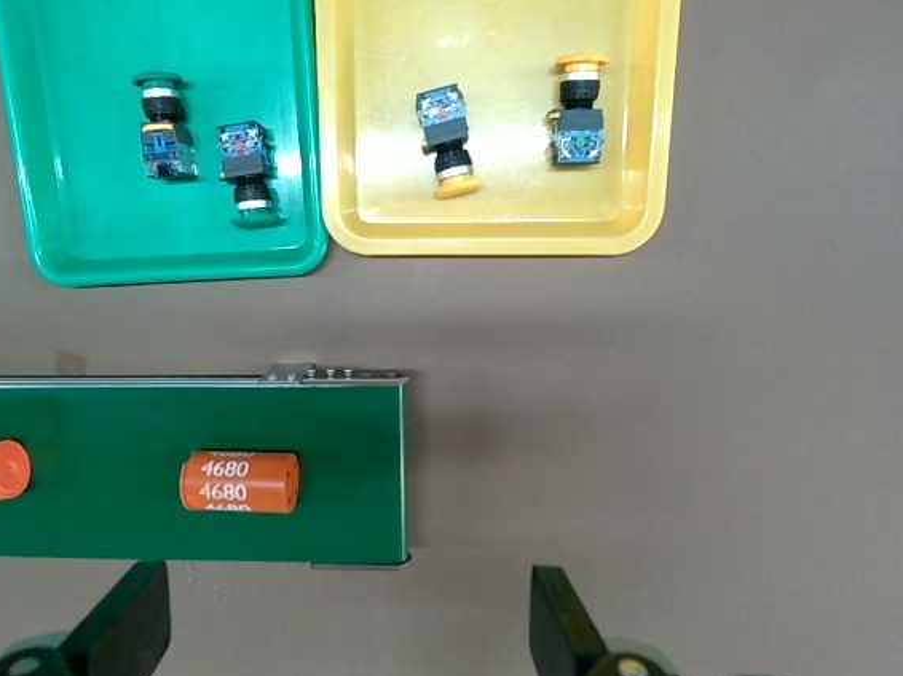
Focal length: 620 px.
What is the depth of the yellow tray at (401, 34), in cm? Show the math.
Real span ≈ 26.4 cm
Opposite edges: (321, 113), (670, 113)
Span in pixels = 670 - 321 = 349 px
Depth = focal length × real span / span in pixels = 620 × 26.4 / 349 = 46.9 cm
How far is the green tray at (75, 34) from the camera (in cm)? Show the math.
Real span ≈ 24.8 cm
Opposite edges: (10, 130), (314, 115)
Span in pixels = √((314 - 10)² + (130 - 115)²) = 304 px
Depth = focal length × real span / span in pixels = 620 × 24.8 / 304 = 50.6 cm
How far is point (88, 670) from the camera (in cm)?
11.3
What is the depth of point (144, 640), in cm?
13.5
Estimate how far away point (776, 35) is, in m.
0.465
